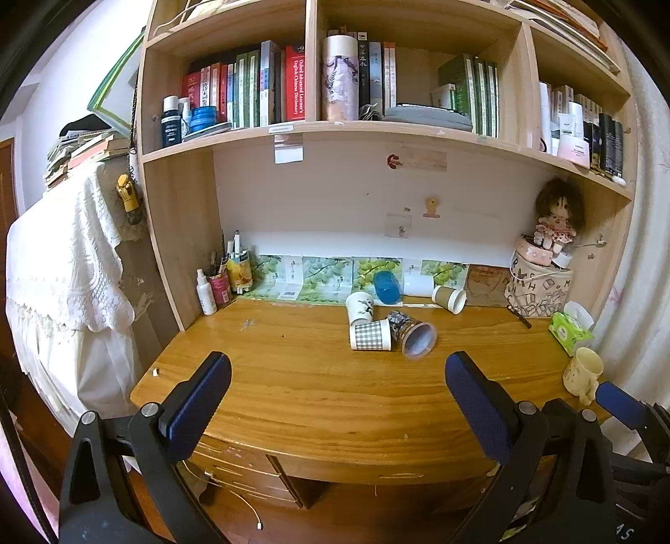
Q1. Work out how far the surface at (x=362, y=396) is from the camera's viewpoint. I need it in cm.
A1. 45.5 cm

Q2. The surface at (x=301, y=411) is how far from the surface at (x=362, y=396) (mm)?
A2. 119 mm

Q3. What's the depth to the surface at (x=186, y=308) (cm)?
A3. 62.2 cm

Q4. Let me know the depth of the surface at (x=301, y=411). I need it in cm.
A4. 42.2 cm

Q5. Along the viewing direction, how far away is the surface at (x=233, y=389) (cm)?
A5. 45.8 cm

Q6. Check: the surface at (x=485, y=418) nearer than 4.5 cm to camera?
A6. no

